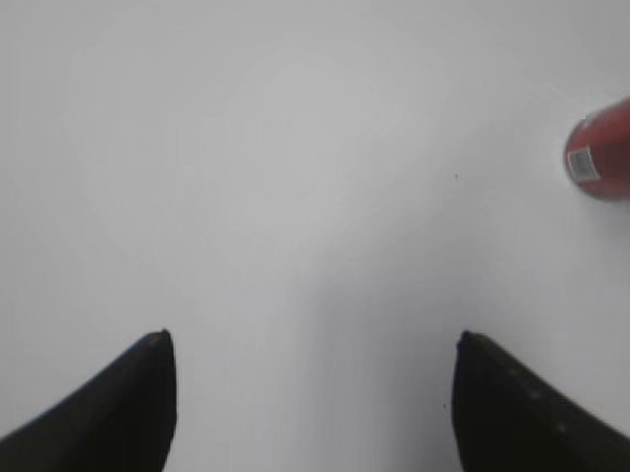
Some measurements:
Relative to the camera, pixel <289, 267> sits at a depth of 33.8cm.
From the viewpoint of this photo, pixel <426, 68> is 33.4cm away.
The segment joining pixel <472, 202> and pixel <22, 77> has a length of 29.4cm.
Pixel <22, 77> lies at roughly 34.8cm from the camera.
